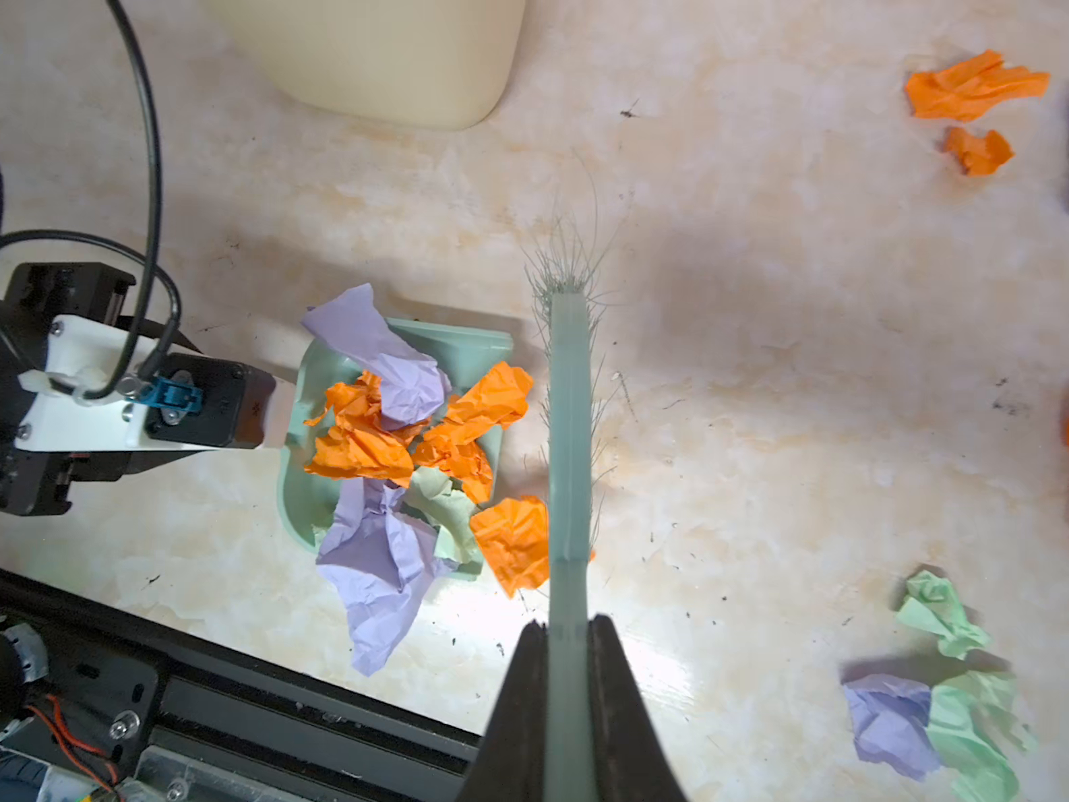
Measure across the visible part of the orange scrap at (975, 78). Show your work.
Real size ≈ 3.7 cm
Opposite edges: (969, 59), (986, 111)
Size in the image = √((986 - 969)² + (111 - 59)²) = 55 px
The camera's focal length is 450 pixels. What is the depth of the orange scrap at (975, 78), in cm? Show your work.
Distance from the camera = focal length × real size / size in the image = 450 × 3.7 / 55 = 30.3 cm
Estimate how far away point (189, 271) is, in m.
0.320
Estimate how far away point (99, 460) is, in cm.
20.4
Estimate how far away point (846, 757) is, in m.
0.289
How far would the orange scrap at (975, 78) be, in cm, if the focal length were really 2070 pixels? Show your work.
Distance from the camera = focal length × real size / size in the image = 2070 × 3.7 / 55 = 139.3 cm
